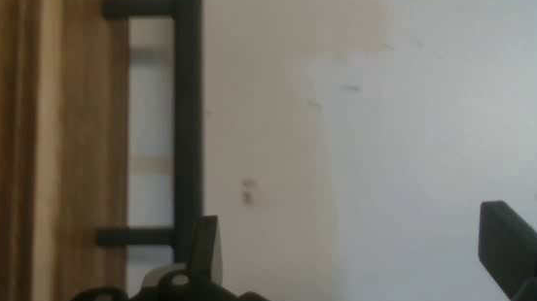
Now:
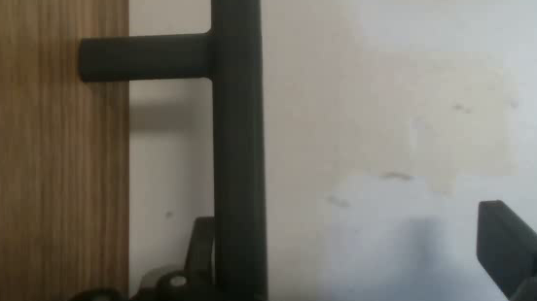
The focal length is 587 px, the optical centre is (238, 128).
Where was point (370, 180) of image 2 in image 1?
[333, 90]
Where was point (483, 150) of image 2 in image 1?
[403, 72]
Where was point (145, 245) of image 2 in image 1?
hidden
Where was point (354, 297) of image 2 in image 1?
[322, 161]
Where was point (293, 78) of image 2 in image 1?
[286, 28]
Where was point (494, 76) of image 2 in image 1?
[411, 27]
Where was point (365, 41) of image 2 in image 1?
[332, 5]
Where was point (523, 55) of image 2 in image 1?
[429, 14]
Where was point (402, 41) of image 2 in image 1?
[354, 5]
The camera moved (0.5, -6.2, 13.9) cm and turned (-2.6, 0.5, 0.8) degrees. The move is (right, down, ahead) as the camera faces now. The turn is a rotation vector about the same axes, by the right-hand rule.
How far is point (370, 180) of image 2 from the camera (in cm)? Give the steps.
Same point in image 1: (333, 90)
Lens distortion: small
Without the rotation = (333, 90) rotated by (2.6, -0.5, -0.8) degrees = (327, 62)
Shift in y = 62 − 180 = -118 px
Pixels from centre = 62 − 128 = -66 px
Depth = (focal length × move down − pixels from centre × move ahead) / shift = (587 × (-6.2) − (-66) × 13.9) / (-118) = (-3639.4 − (-917.4)) / (-118) = -2722 / (-118) = 23.1 cm
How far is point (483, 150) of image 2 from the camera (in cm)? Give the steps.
Same point in image 1: (403, 72)
Lens distortion: small
Without the rotation = (403, 72) rotated by (2.6, -0.5, -0.8) degrees = (397, 43)
Shift in y = 43 − 150 = -107 px
Pixels from centre = 43 − 128 = -85 px
Depth = (focal length × move down − pixels from centre × move ahead) / shift = (587 × (-6.2) − (-85) × 13.9) / (-107) = (-3639.4 − (-1181.5)) / (-107) = -2457.9 / (-107) = 23.0 cm
